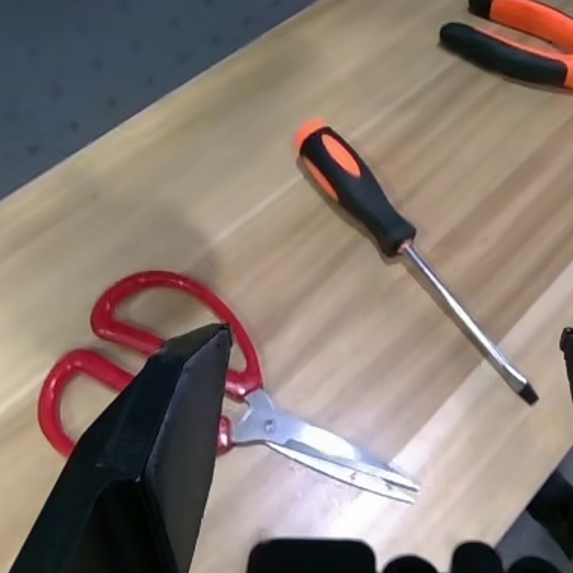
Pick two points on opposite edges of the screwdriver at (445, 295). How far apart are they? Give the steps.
Actual size ≈ 18.5 cm
Edges: (301, 127), (536, 401)
Size in the image = √((536 - 301)² + (401 - 127)²) = 361 px
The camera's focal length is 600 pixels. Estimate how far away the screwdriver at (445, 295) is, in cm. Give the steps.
Depth = focal length · actual size / size in the image = 600 · 18.5 / 361 = 30.7 cm
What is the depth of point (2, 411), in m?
0.254
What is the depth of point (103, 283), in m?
0.286
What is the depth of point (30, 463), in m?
0.244
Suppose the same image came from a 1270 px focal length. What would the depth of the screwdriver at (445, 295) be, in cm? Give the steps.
Depth = focal length · actual size / size in the image = 1270 · 18.5 / 361 = 65.1 cm
